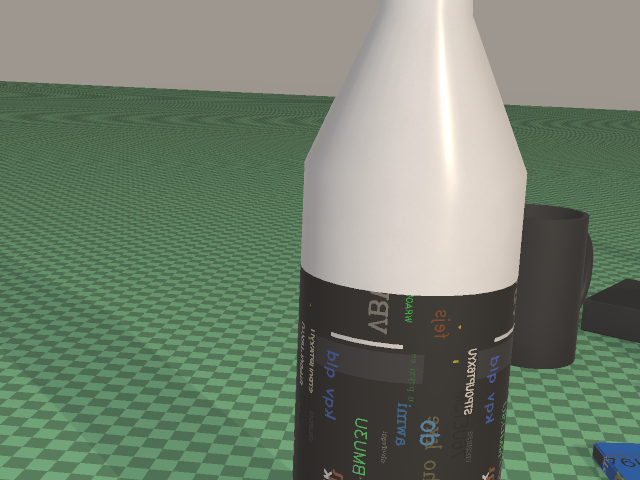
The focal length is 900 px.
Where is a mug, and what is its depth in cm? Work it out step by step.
Location: (551, 286)
Opposite edges: (546, 368), (561, 207)
Apparent size = √((561 - 546)² + (368 - 207)²) = 162 px
Real size ≈ 12.8 cm
Depth = focal length × real size / apparent size = 900 × 12.8 / 162 = 71.1 cm
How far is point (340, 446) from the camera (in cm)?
29.8
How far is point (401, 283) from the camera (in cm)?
28.0
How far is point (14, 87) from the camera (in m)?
4.433
